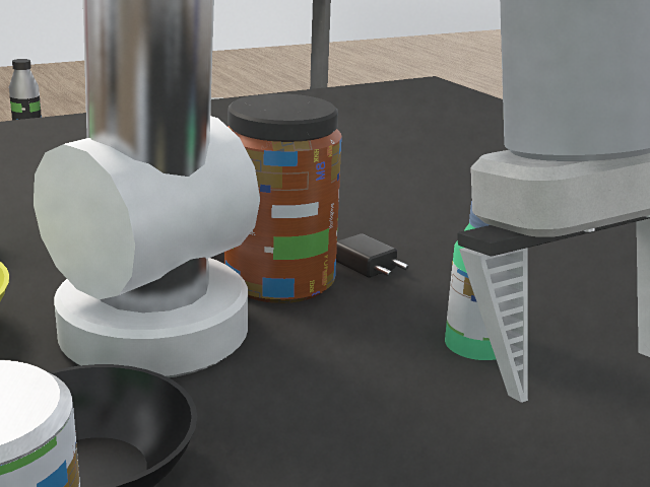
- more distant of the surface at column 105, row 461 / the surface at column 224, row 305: surface at column 224, row 305
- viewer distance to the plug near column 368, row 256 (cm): 69.7
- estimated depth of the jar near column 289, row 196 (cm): 61.8
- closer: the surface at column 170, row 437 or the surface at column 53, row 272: surface at column 170, row 437
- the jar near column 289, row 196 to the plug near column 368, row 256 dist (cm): 10.6
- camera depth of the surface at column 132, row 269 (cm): 51.6
